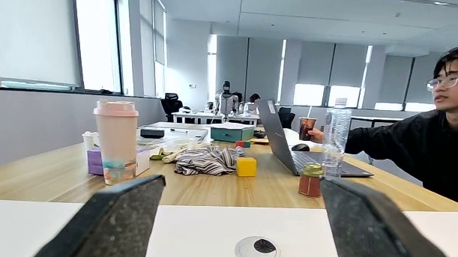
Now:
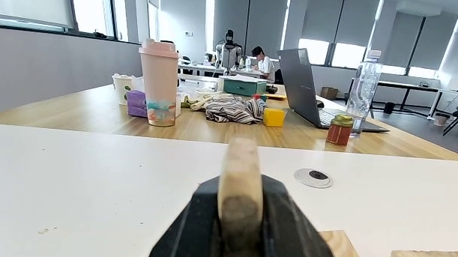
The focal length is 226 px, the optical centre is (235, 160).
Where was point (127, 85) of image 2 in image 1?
[95, 142]
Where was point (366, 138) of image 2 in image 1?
hidden
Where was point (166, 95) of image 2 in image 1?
[122, 153]
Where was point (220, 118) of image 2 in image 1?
[188, 171]
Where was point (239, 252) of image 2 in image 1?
moved
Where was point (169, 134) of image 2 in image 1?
hidden
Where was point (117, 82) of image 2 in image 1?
[86, 140]
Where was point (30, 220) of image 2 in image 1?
out of view
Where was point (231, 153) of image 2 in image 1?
moved
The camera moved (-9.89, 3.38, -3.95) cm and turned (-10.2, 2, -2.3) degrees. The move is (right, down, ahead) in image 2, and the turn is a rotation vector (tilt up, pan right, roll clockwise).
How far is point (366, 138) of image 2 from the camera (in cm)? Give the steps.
Same point in image 1: hidden, so can't triangulate
Depth ≈ 57.7 cm
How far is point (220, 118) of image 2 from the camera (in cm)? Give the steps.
Same point in image 1: (188, 171)
Lens distortion: small
Without the rotation = (188, 171) rotated by (10.2, -2, 2.3) degrees = (180, 128)
Disparity in x = 180 - 220 = -40 px
Pixels from centre = 180 - 235 = -55 px
Depth = (focal length · move right - pixels from centre · move ahead) / disparity = (226 · (-9.89) - (-55) · (-3.95)) / (-40) = (-2235.14 - 217.25) / (-40) = -2452.39 / (-40) = 61.3 cm
